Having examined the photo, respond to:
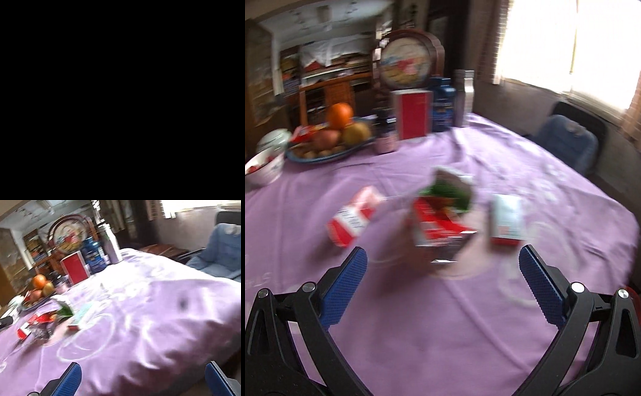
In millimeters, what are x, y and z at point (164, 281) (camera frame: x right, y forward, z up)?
(119, 418, 47)

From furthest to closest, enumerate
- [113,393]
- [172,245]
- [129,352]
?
[172,245] → [129,352] → [113,393]

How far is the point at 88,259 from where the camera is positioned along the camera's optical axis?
2.487ft

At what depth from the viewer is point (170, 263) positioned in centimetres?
51.1

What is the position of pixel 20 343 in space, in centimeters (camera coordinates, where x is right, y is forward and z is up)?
(-36.5, 46.3, -14.5)

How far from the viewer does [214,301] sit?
26.5cm

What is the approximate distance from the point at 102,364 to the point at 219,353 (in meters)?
0.202

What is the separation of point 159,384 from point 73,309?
379 millimetres

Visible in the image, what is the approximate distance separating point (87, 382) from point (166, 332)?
0.155 metres

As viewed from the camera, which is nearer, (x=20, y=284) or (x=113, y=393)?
(x=113, y=393)

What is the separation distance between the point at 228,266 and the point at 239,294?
0.835 metres

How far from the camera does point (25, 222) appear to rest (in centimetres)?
345.8

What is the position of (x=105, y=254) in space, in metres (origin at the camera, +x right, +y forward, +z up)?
(-0.085, 0.827, 0.235)

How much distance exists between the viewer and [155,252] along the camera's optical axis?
162.1 cm

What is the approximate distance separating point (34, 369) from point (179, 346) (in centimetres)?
33.5

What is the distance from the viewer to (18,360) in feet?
1.233

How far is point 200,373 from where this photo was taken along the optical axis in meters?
0.224

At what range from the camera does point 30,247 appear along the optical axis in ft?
13.576

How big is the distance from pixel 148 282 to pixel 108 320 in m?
0.171

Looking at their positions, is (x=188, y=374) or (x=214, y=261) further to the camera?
(x=214, y=261)

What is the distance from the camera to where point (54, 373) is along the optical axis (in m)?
0.277

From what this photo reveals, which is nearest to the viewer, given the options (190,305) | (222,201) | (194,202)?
(190,305)
